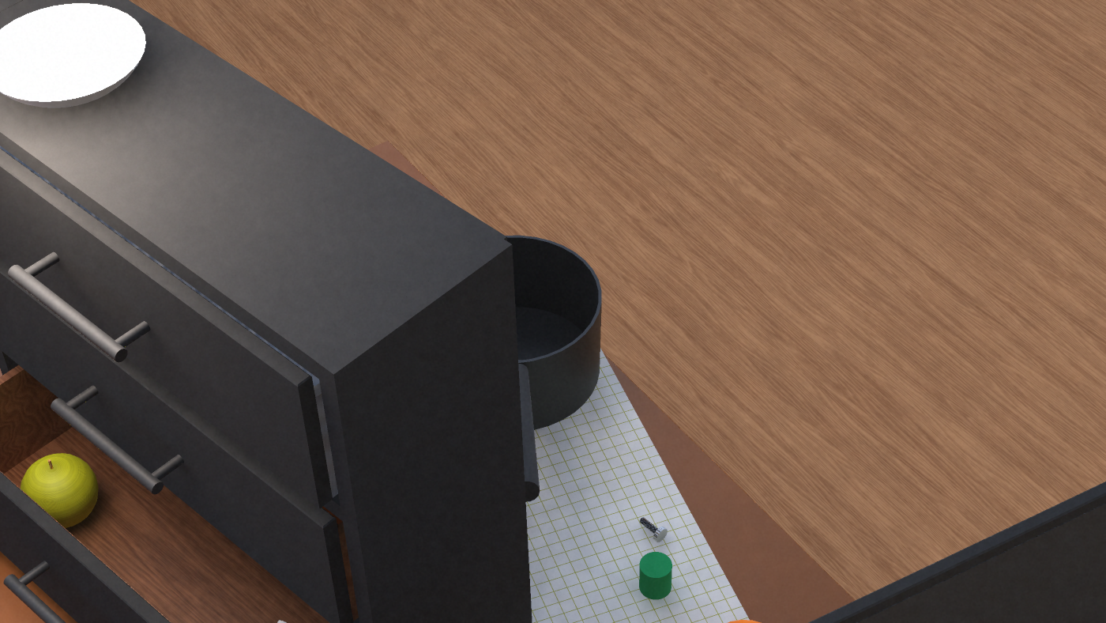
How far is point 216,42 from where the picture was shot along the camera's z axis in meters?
3.392

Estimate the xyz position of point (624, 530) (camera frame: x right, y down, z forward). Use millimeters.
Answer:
(63, 194, 1609)

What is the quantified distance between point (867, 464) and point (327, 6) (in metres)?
1.455

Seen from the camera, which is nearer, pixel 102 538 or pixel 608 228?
pixel 102 538

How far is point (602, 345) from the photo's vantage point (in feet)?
9.218

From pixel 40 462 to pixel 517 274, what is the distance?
484mm

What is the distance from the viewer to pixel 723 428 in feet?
8.806

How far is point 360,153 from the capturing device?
128.9 cm

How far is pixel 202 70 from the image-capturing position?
1.362m

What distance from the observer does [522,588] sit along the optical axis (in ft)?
4.838

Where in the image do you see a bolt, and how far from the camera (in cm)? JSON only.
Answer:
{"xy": [656, 531], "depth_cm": 159.1}

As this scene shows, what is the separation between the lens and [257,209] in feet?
4.100

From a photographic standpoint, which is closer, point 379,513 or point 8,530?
point 379,513

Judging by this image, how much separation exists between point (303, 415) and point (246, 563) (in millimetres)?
433

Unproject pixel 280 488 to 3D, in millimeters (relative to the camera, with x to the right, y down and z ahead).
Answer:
(-192, 125, 1282)

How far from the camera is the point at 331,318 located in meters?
1.172

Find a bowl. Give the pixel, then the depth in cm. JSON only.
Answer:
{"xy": [68, 54], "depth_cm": 137.3}

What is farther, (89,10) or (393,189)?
(89,10)

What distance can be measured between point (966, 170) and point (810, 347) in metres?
0.511
